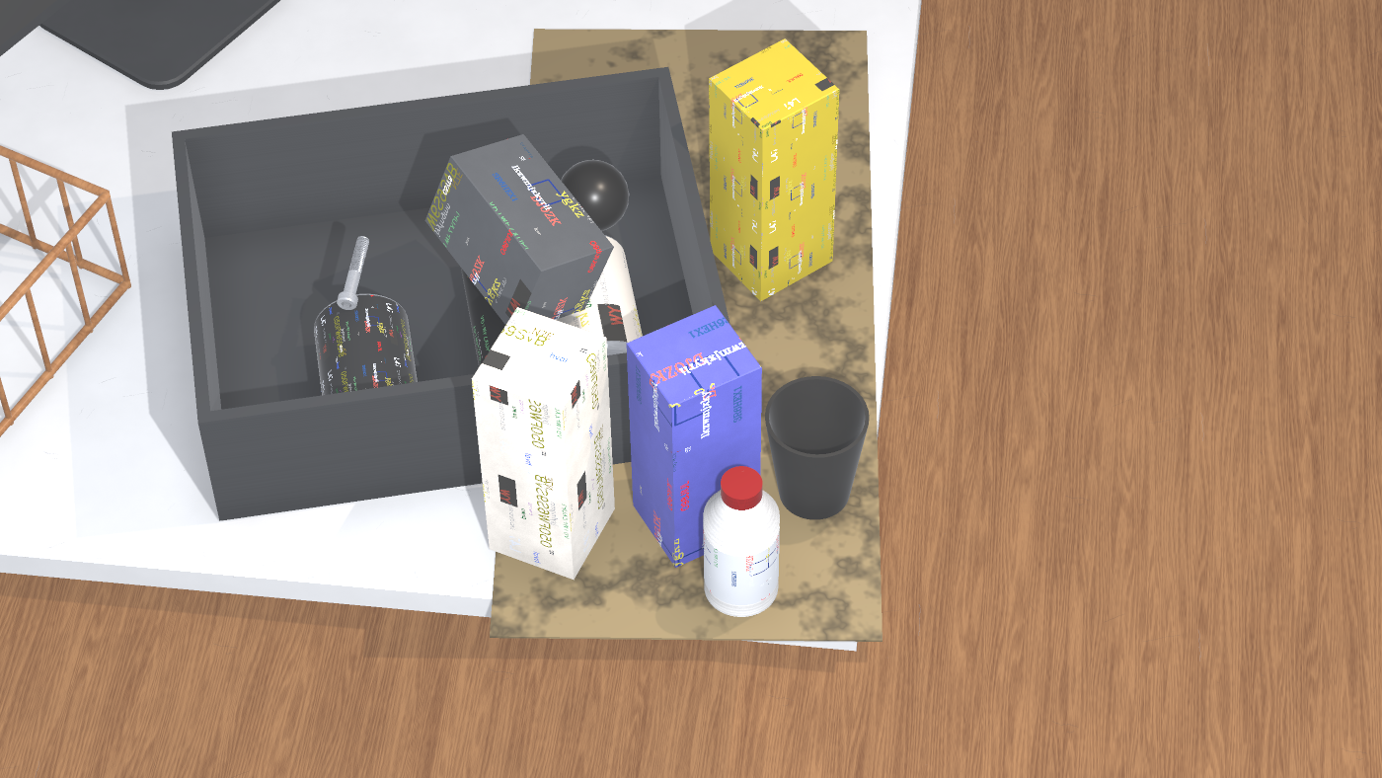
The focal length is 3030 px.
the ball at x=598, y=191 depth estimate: 7.7 feet.
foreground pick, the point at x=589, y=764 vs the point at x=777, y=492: The point at x=777, y=492.
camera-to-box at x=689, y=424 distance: 7.1 feet.
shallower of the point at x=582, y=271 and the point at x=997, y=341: The point at x=582, y=271.
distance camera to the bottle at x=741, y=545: 7.1 feet.
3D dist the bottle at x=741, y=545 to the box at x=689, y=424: 0.3 feet.
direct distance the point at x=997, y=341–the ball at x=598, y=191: 3.9 feet.
